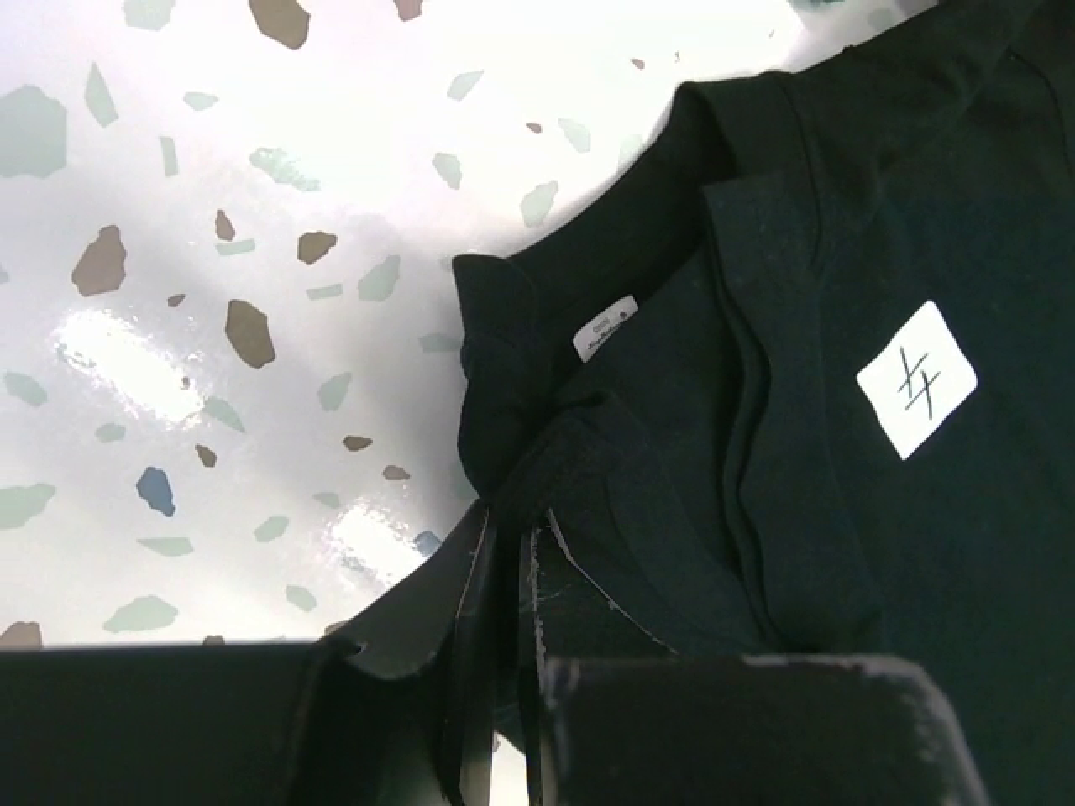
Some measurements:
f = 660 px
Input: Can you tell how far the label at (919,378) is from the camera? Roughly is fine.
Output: 10 inches.
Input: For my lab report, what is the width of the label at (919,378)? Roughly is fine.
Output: 2 inches.
